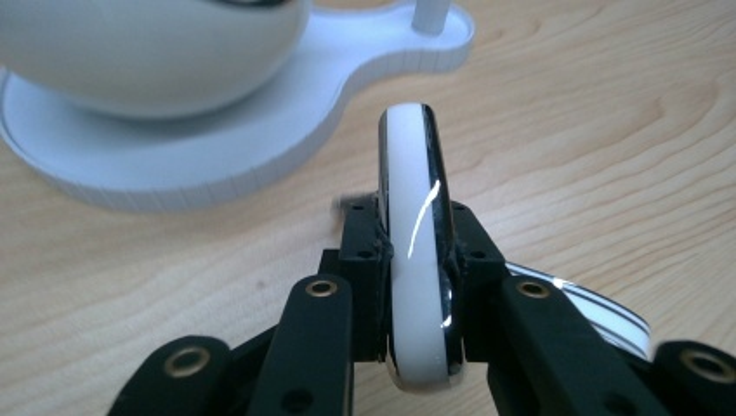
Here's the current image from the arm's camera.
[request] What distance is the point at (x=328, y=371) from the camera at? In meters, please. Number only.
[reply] 0.052
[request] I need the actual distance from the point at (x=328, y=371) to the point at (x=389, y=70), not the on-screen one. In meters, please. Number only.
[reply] 0.203
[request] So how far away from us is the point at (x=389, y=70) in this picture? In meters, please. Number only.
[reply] 0.225
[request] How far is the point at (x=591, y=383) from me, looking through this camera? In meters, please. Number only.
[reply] 0.049
